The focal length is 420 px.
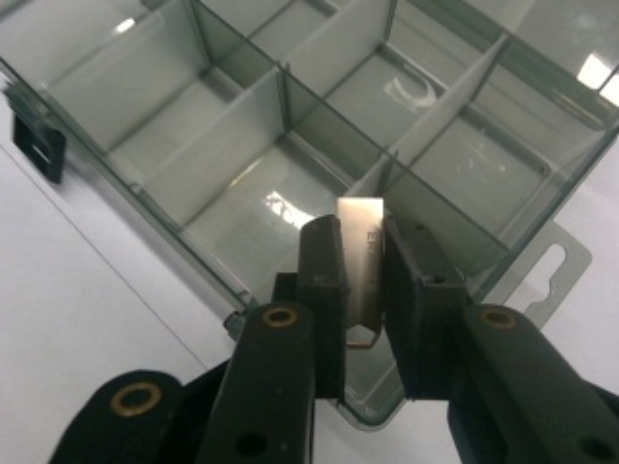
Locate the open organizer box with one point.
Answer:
(153, 157)

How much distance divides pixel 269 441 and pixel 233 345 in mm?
114

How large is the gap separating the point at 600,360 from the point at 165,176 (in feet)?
0.549

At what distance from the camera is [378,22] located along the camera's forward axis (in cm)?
17.4

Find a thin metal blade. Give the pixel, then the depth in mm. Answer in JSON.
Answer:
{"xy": [358, 254], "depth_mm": 96}

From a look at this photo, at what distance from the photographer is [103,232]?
17.0 centimetres

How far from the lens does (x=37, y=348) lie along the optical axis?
158 millimetres

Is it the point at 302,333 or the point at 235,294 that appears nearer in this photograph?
the point at 302,333

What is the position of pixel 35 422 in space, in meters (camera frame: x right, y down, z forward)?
(-0.096, 0.067, 0.150)

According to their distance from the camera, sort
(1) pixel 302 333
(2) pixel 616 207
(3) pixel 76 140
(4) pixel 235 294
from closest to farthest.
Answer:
(1) pixel 302 333 < (4) pixel 235 294 < (3) pixel 76 140 < (2) pixel 616 207

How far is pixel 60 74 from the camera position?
0.188 m

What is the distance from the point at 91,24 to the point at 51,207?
84mm

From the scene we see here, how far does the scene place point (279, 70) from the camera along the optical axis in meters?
0.142

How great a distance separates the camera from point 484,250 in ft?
0.425

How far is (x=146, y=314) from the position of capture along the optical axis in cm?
16.0

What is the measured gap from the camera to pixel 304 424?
1.93 inches

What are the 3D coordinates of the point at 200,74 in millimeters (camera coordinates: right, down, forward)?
(-48, -70, 187)

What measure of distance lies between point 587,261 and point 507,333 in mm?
85

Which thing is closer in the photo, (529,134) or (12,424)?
(12,424)
